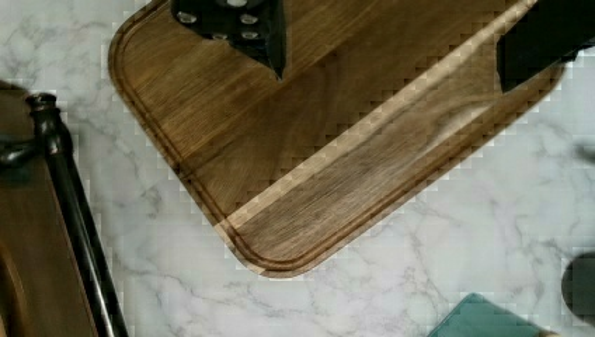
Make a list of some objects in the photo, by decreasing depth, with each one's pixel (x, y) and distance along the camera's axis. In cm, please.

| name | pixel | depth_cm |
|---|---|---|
| wooden cutting board | [376, 100] | 41.9 |
| wooden cutting board | [42, 294] | 36.6 |

